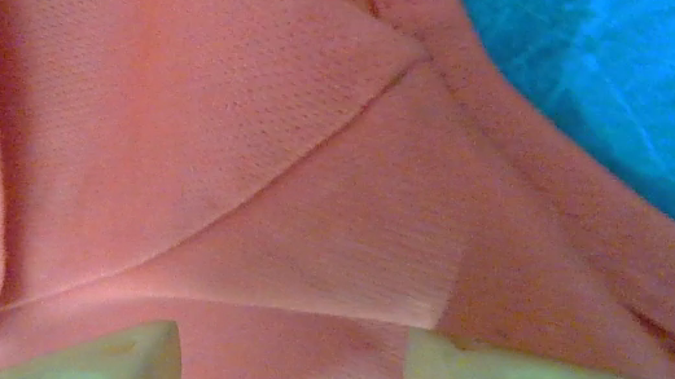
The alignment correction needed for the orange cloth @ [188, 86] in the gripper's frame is 1.9 centimeters to the left and 4.2 centimeters up.
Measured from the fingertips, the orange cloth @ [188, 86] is 5.1 centimeters away.
